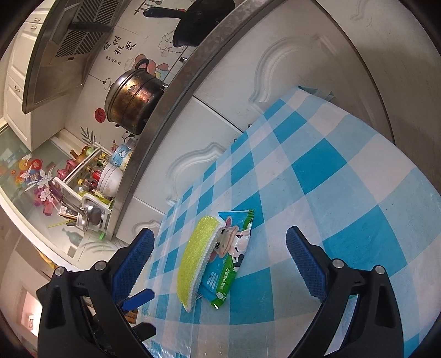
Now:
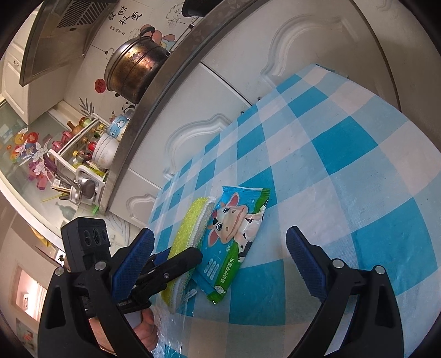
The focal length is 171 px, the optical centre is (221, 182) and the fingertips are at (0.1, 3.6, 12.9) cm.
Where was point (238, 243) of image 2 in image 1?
[231, 256]
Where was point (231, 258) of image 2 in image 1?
[227, 268]
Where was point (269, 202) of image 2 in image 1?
[254, 220]
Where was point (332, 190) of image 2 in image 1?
[308, 207]
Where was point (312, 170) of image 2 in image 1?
[292, 191]
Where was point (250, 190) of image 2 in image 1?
[240, 212]
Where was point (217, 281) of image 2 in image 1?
[218, 289]
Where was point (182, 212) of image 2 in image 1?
[185, 235]
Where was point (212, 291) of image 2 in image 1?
[214, 298]
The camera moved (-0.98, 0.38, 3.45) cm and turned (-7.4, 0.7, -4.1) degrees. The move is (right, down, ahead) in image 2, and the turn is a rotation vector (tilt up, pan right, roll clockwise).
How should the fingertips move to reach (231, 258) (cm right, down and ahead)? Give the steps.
Same point in image 1: (227, 268)
Lens distortion: too large to triangulate
Depth: about 13.9 cm
Right of the camera: about 0.8 cm
Down from the camera: about 6.7 cm
Offset = (right, down, depth) - fingertips = (0.8, 6.7, 13.9) - (0.1, 3.6, 12.9) = (0.7, 3.1, 1.0) cm
Is that point where the fingertips would close? no
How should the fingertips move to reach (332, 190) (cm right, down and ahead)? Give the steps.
Same point in image 1: (308, 207)
Lens distortion: too large to triangulate
Depth: about 11.6 cm
Right of the camera: about 9.0 cm
Down from the camera: about 0.7 cm
Offset = (right, down, depth) - fingertips = (9.0, 0.7, 11.6) - (0.1, 3.6, 12.9) = (8.9, -2.9, -1.3) cm
Is that point where the fingertips would close? no
